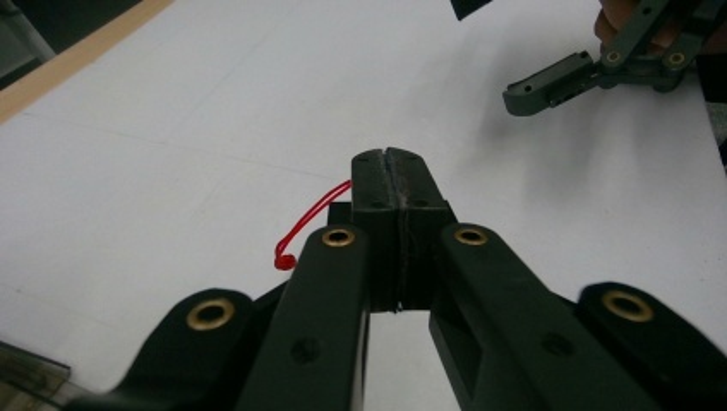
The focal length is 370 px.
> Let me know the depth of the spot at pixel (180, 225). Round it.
around 22 centimetres
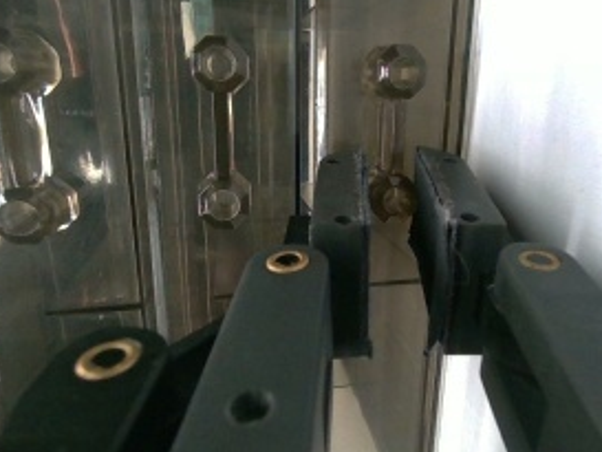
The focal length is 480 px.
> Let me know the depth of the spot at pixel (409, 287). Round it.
around 11 centimetres
